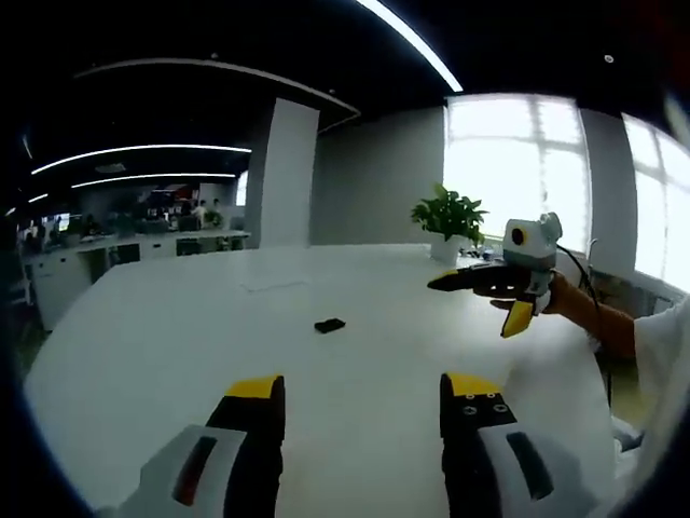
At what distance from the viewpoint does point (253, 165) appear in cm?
273.8

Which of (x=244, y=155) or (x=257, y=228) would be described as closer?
(x=257, y=228)

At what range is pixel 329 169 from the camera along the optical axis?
3.537m

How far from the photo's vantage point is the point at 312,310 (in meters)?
0.356

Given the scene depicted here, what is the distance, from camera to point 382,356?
24.1cm

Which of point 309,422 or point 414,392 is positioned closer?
point 309,422

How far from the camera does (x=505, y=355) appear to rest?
0.765 feet

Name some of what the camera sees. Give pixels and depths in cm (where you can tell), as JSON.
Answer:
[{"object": "plastic buckle", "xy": [330, 325], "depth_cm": 30.2}, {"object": "potted plant", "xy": [449, 221], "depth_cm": 95.3}, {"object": "white table", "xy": [162, 335]}]

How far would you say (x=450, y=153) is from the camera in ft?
7.409

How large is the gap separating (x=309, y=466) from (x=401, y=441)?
6.6 centimetres

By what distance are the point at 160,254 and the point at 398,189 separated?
110.86 inches

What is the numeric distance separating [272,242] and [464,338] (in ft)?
9.519

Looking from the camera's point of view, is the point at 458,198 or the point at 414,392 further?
the point at 458,198

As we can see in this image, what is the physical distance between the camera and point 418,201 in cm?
255.8

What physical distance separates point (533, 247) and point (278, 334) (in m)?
0.344

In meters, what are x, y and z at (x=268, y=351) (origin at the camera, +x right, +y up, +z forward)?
(-0.096, -0.088, 0.231)

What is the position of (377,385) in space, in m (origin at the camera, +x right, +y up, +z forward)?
(0.020, -0.105, 0.193)

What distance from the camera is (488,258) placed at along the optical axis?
3.928 ft
